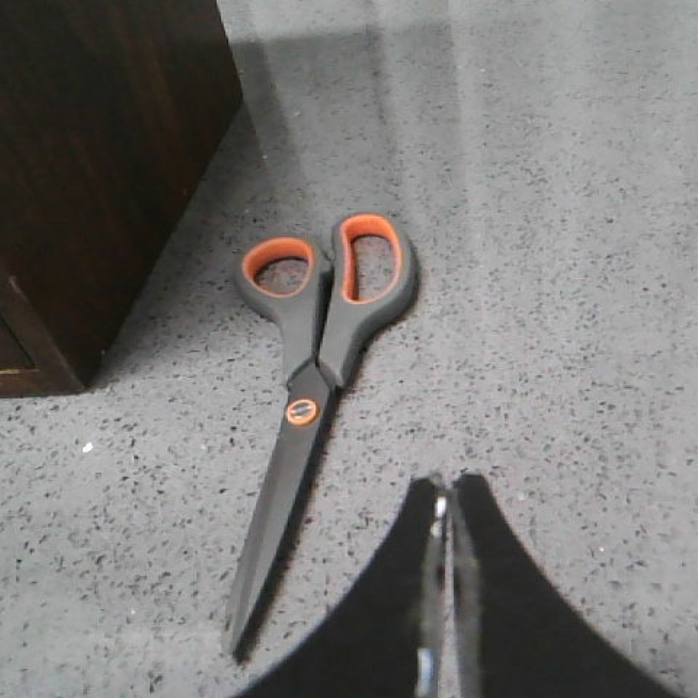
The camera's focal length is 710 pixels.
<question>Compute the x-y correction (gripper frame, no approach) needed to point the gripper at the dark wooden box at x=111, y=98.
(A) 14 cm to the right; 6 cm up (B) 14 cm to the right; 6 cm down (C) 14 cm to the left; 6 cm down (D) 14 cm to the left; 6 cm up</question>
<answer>D</answer>
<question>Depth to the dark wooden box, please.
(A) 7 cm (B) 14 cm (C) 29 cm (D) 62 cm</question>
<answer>C</answer>
